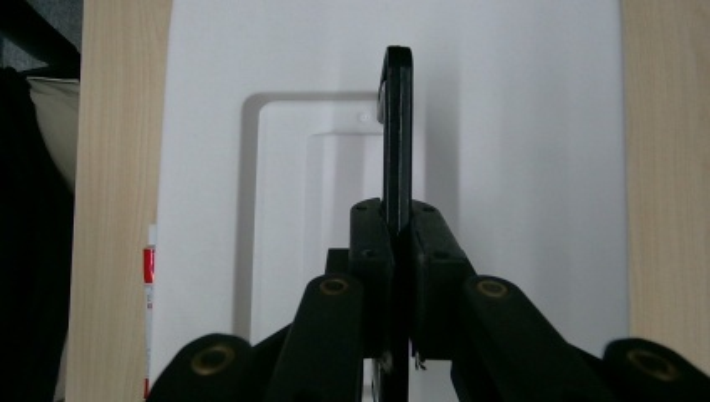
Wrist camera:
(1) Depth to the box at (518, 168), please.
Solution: 4.6 inches
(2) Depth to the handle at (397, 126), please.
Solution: 3.3 inches
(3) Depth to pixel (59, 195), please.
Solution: 14.7 inches
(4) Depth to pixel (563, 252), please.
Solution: 4.3 inches
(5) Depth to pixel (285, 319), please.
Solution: 4.7 inches
